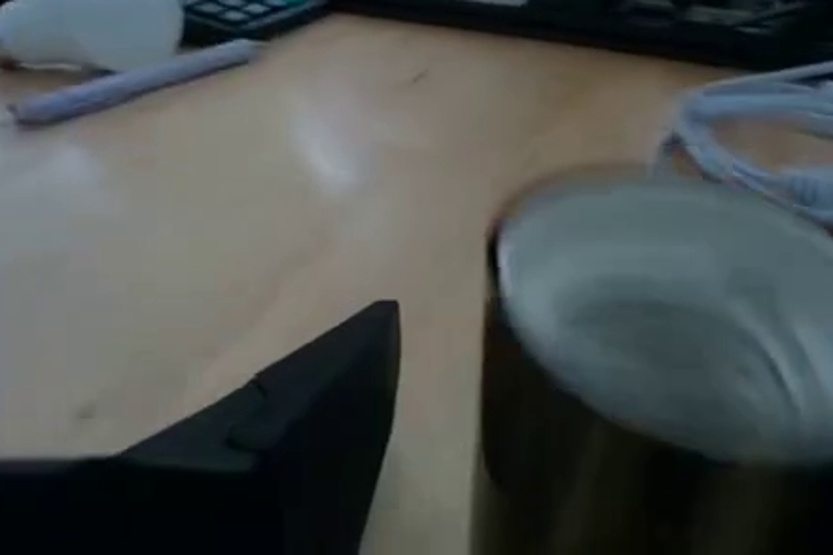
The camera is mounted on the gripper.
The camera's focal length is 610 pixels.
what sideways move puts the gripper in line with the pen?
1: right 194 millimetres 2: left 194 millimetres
2
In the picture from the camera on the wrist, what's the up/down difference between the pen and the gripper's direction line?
Up 16 millimetres
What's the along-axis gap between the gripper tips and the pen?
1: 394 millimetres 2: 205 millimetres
2
